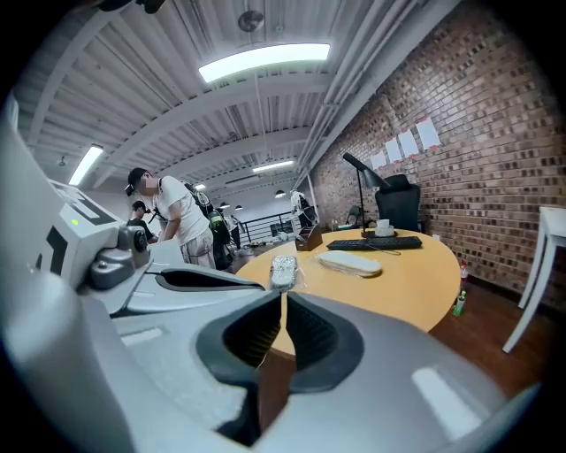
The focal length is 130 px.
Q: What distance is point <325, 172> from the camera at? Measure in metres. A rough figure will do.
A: 3.8
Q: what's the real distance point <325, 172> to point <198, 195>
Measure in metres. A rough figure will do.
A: 3.5
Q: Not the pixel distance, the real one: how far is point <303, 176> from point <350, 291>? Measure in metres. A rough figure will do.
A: 5.0
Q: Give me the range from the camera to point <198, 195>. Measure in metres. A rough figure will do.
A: 1.3
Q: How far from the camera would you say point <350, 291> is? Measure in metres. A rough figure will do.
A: 0.3
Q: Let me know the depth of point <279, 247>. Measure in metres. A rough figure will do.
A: 1.0
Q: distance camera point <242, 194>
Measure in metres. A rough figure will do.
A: 4.9
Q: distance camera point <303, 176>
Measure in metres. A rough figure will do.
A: 4.9
